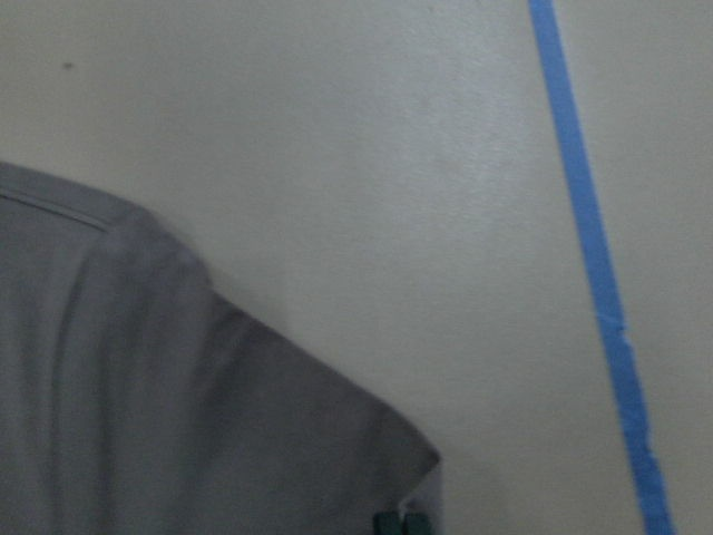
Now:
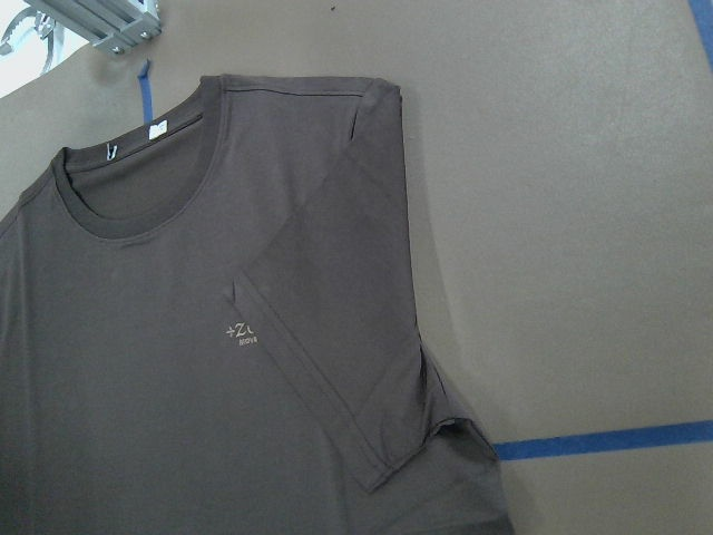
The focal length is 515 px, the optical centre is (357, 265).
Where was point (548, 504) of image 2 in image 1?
out of view
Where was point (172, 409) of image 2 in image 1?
out of view
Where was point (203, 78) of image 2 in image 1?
out of view
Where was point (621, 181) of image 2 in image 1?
[464, 469]
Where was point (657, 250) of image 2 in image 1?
out of view
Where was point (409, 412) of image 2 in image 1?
out of view
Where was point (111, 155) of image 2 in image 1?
out of view
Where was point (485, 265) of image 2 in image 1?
out of view
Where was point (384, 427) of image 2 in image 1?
out of view
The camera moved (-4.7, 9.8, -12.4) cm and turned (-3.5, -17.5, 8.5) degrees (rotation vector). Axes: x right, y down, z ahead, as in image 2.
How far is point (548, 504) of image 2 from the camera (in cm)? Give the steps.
Same point in image 1: out of view, so can't triangulate
Estimated depth ≈ 27.7 cm
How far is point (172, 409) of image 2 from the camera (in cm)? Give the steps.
Same point in image 1: out of view, so can't triangulate
Estimated depth ≈ 38.8 cm
